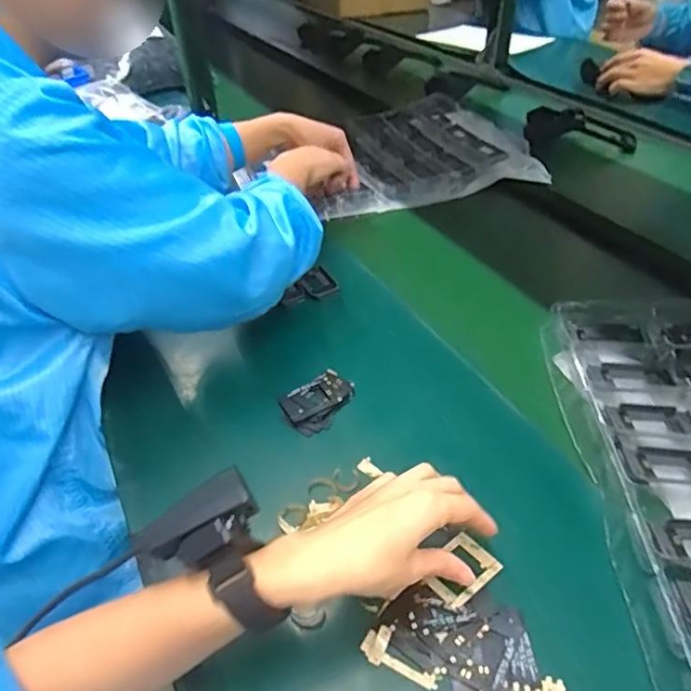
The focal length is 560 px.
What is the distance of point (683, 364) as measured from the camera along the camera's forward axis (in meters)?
0.559

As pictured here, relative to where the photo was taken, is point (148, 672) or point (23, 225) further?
point (23, 225)

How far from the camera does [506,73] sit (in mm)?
1294

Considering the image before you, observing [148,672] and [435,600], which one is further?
[435,600]

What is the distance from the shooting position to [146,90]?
4.258 ft

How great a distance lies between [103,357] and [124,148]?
0.673 feet

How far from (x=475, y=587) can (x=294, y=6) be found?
7.424ft

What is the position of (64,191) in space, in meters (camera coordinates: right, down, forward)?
(-0.206, -0.110, 0.409)

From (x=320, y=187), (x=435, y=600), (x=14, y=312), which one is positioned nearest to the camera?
(x=435, y=600)

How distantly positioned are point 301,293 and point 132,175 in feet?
0.880

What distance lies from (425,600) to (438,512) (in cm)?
8.4

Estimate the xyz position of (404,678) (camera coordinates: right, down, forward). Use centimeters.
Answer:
(3.9, 22.0, 34.8)

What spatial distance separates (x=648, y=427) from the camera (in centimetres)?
49.1

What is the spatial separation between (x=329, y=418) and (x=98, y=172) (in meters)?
0.281

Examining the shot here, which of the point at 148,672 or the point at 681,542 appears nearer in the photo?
the point at 148,672

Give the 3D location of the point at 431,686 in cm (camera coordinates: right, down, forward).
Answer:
(5.5, 22.2, 34.3)

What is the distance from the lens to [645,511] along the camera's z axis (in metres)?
0.427

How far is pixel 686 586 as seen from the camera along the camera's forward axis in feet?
1.219

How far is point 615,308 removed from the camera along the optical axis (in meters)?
0.625

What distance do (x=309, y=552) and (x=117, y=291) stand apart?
0.278 m

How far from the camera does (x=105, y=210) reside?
43.0 cm

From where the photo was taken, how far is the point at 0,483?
0.482m

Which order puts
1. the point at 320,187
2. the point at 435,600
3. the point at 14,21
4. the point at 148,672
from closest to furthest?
the point at 148,672, the point at 435,600, the point at 14,21, the point at 320,187
